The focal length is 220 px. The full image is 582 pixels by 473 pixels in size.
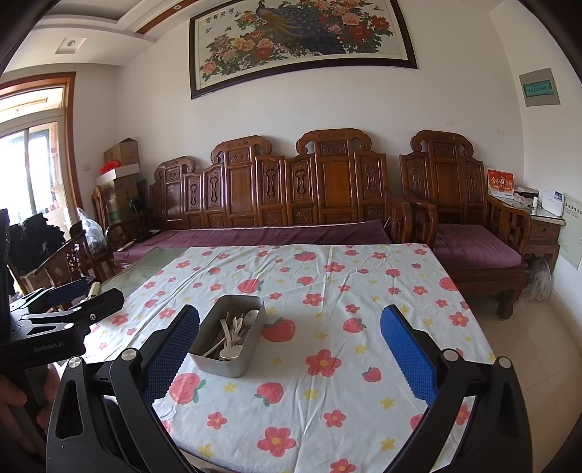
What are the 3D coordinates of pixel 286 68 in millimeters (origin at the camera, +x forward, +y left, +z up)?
(1262, 24, 1291)

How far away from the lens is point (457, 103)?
103.8cm

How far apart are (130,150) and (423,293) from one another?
2.587 meters

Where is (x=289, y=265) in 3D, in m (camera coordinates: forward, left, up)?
(0.785, 0.001, -0.070)

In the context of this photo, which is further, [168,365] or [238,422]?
[238,422]

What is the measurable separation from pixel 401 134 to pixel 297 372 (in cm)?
154.8

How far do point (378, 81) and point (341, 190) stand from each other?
0.868 metres

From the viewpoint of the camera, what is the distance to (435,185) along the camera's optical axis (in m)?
1.251

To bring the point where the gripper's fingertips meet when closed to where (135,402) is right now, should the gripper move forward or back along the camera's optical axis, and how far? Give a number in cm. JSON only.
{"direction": "back", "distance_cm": 8.5}

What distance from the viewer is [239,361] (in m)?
0.365

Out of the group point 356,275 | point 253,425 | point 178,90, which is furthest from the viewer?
point 178,90

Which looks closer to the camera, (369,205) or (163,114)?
(369,205)

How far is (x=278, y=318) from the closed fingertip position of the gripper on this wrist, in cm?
42.9

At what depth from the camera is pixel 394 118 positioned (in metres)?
1.248

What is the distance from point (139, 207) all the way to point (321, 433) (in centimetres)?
209.9

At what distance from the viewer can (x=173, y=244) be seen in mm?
1483

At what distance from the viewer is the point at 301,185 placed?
4.963ft

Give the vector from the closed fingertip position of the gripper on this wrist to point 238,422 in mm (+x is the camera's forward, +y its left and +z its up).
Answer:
(150, 87, -258)

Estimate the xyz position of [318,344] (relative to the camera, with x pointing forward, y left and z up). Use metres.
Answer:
(0.437, -0.061, -0.209)

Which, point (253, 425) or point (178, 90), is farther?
point (178, 90)

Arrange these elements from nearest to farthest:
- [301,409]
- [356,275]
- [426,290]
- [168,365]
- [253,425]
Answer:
[168,365]
[253,425]
[301,409]
[426,290]
[356,275]

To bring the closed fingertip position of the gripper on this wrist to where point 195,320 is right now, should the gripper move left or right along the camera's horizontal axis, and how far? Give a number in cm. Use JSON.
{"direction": "left", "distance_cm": 5.4}

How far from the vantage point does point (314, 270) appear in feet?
2.413

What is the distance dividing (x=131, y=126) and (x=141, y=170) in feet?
1.843

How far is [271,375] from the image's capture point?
0.374 m

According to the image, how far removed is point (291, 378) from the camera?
366mm

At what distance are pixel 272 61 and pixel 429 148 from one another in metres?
1.297
